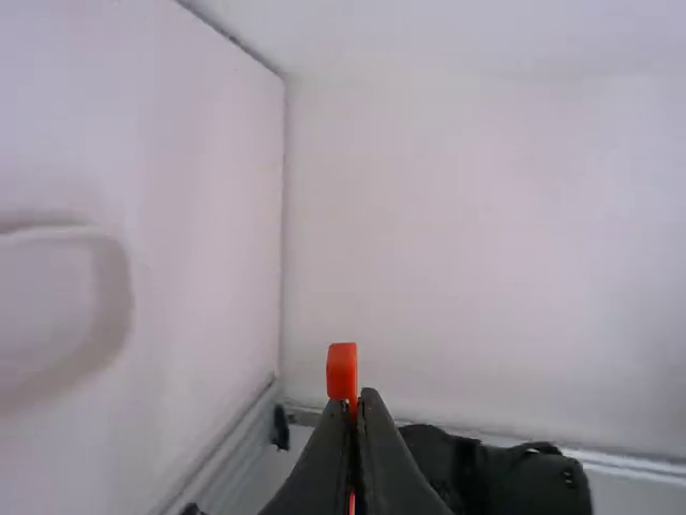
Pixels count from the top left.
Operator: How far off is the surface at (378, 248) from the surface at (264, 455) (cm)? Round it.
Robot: 51 cm
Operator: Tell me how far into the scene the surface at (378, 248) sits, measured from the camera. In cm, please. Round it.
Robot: 96 cm
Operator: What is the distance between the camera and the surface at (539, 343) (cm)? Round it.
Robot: 93 cm
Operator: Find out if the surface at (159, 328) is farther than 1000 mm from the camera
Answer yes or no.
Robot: No
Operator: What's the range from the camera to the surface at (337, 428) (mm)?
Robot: 74 mm
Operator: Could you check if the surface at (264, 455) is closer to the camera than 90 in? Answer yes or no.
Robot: Yes
